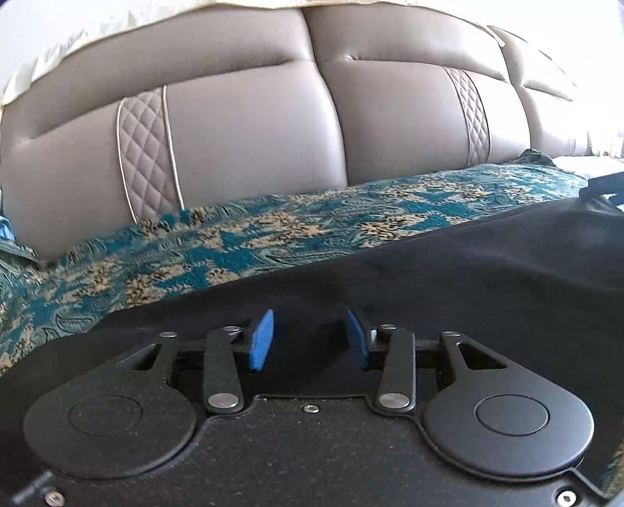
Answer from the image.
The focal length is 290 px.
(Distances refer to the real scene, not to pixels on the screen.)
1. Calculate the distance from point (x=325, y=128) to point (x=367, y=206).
21.5 cm or so.
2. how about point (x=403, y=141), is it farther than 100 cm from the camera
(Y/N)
N
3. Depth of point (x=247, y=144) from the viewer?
Point (x=247, y=144) sits about 42.8 cm away.
